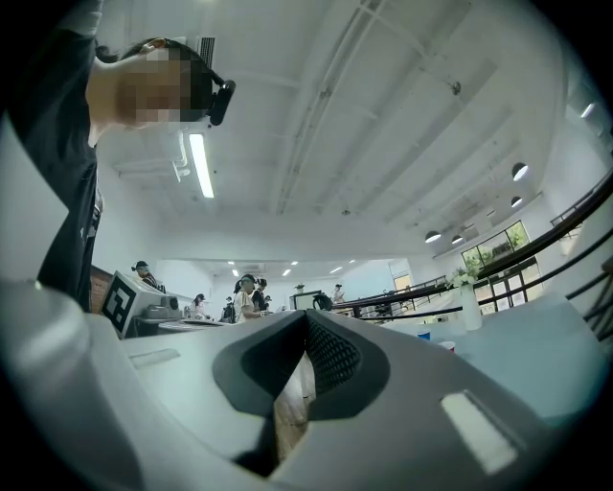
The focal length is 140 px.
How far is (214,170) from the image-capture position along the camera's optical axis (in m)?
2.34

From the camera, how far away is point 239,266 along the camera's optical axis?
555.6cm

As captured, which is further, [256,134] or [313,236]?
[313,236]

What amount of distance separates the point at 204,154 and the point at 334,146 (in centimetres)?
219.8

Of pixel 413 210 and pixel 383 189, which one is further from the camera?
pixel 413 210

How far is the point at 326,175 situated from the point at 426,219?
4.49 meters

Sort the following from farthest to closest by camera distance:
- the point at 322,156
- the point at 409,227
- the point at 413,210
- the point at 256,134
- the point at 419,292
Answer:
1. the point at 409,227
2. the point at 413,210
3. the point at 322,156
4. the point at 256,134
5. the point at 419,292

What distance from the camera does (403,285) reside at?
4993mm

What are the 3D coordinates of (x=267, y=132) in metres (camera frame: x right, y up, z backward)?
(-0.630, 1.719, -1.958)

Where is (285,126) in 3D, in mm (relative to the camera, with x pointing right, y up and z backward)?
(-333, 1786, -1904)

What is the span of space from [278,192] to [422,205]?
15.740 feet

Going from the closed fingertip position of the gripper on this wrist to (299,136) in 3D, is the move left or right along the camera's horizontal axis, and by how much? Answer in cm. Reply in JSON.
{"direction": "left", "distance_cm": 11.7}

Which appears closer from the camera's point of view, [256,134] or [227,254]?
[256,134]

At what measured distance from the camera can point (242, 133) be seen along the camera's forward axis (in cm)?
188.4

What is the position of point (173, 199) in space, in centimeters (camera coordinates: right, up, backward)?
(-309.1, 94.8, -259.4)

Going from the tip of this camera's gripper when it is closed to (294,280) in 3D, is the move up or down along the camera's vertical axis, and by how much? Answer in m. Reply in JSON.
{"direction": "down", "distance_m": 1.624}

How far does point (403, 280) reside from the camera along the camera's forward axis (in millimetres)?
5072

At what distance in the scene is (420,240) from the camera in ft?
18.37

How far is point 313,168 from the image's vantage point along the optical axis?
9.404ft

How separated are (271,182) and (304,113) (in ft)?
5.10

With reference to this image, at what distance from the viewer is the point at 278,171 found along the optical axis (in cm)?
259.3

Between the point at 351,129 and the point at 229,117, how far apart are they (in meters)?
2.04

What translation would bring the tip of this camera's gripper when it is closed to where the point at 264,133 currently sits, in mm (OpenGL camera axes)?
(-671, 1763, -1858)

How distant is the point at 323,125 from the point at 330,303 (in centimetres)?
261.5

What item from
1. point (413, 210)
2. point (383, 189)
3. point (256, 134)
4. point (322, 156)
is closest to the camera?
point (256, 134)

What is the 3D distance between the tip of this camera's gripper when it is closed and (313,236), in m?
3.87

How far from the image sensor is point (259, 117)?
170.8cm
